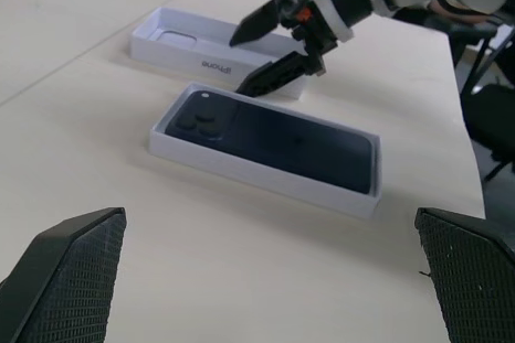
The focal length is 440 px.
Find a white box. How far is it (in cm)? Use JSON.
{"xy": [338, 199], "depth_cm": 29.8}
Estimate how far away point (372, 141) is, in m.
0.35
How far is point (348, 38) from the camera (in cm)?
35.8
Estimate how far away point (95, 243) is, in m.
0.09
